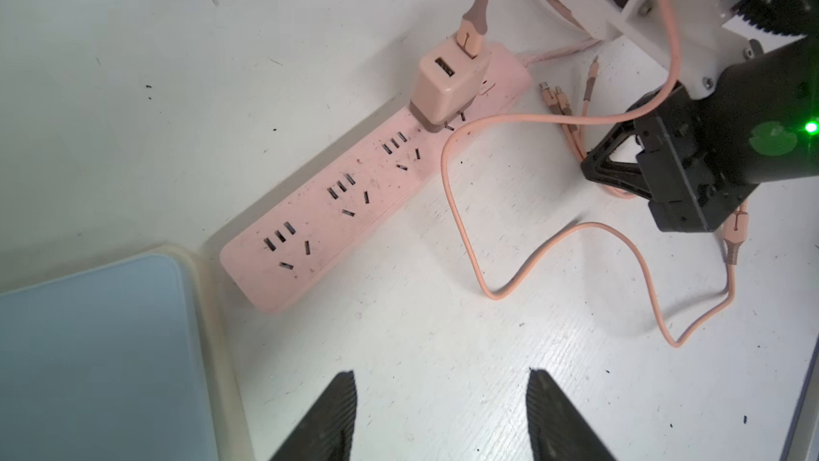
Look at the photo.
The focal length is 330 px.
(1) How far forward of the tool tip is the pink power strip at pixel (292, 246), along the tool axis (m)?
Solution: 0.089 meters
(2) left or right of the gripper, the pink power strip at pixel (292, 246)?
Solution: Left
